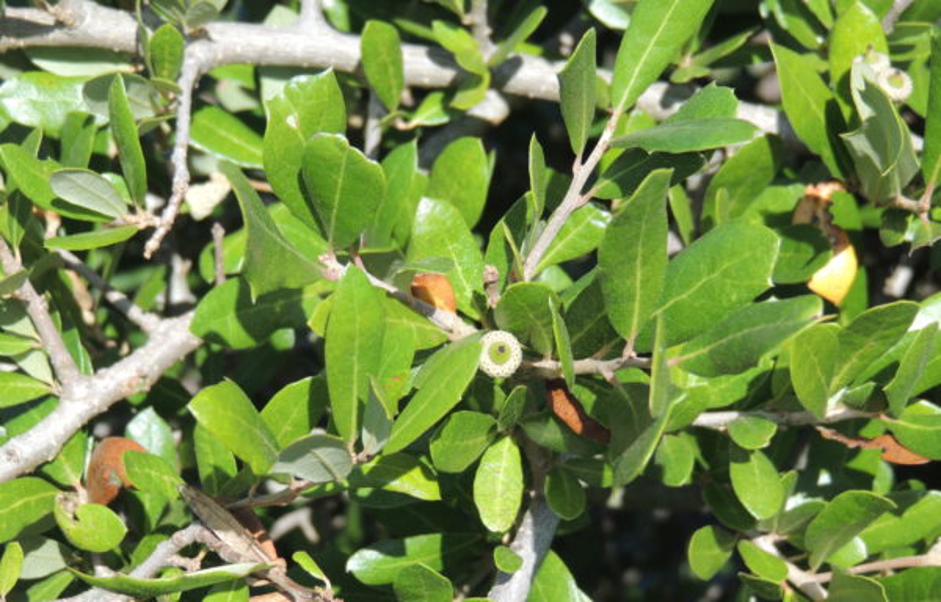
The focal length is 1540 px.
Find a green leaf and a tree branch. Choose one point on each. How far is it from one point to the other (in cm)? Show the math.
Green leaf: at (353, 348), depth: about 36.9 cm
Tree branch: at (179, 145), depth: about 42.8 cm
Gap in the image plane: about 7.6 cm
Depth gap = 42.8 - 36.9 = 5.9 cm
Total distance = sqrt(gap in the image plane^2 + depth gap^2) = sqrt(7.6^2 + 5.9^2) = 9.6 cm
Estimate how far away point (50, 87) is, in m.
0.460
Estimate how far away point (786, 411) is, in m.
0.410
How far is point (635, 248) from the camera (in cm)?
35.4
